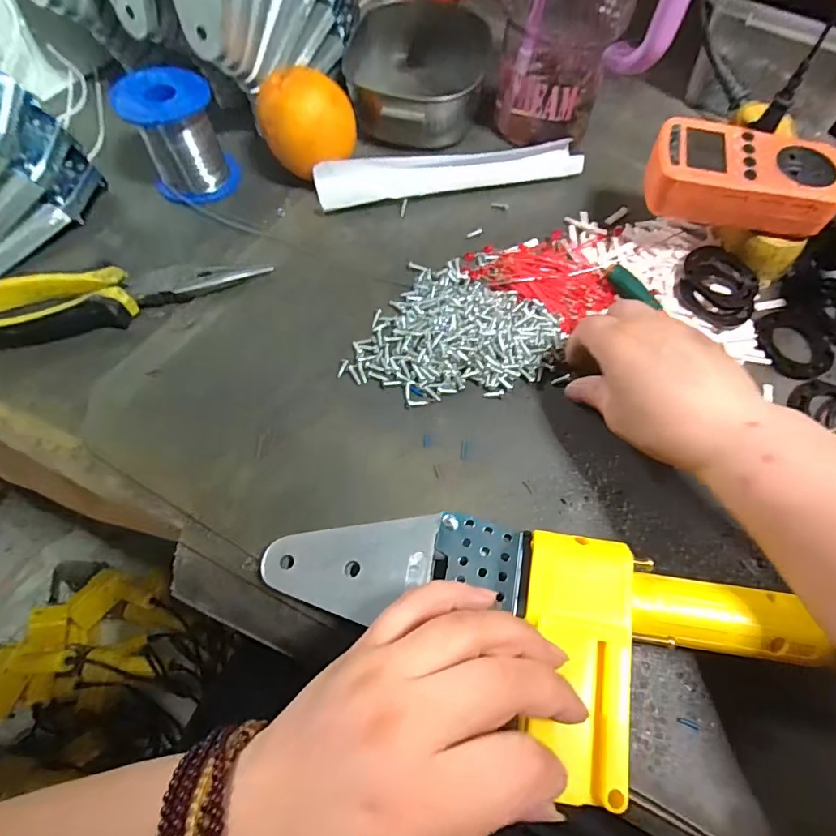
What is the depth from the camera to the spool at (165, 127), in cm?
37.0
